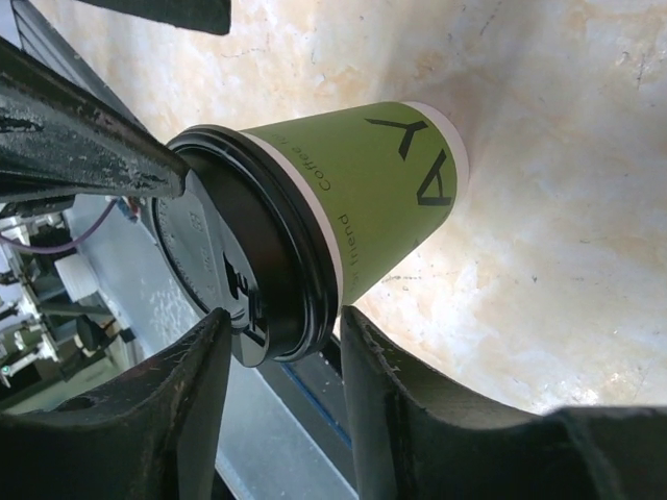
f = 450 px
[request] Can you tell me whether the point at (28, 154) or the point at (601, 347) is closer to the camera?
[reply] point at (28, 154)
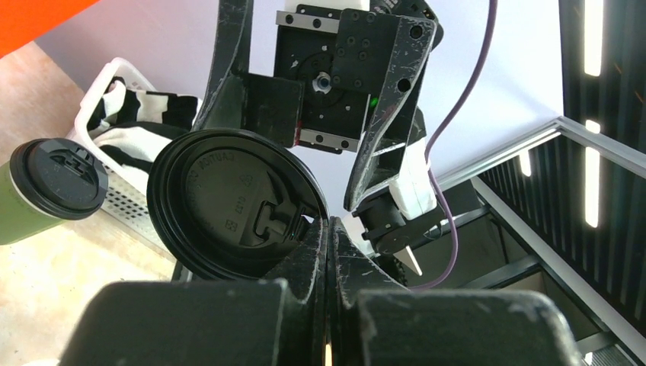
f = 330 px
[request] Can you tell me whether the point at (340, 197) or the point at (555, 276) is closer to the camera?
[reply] point at (340, 197)
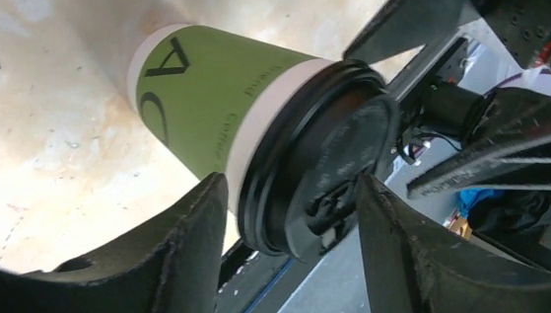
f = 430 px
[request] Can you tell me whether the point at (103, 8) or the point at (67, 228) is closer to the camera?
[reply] point at (103, 8)
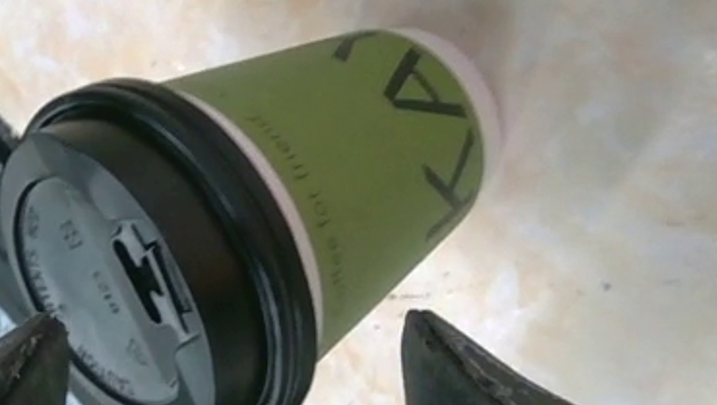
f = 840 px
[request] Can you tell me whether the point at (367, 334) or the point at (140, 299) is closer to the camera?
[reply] point at (140, 299)
